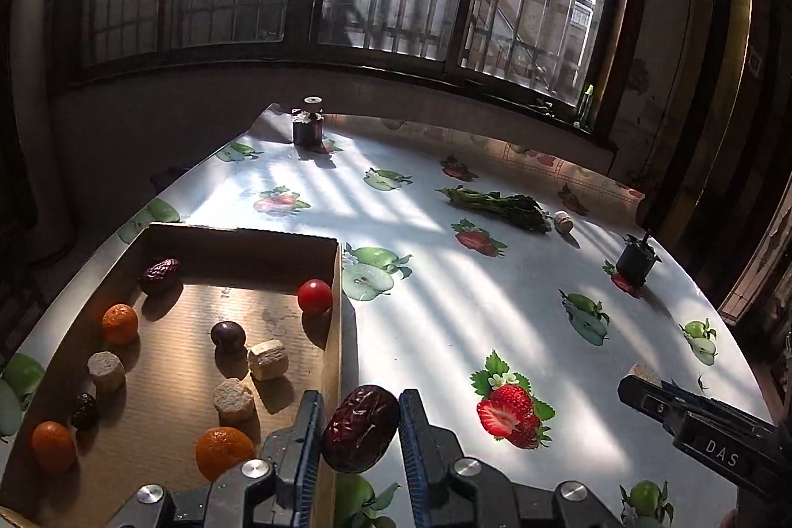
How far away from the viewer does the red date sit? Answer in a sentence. The red date sits about 10.5 cm away.
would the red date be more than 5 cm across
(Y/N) N
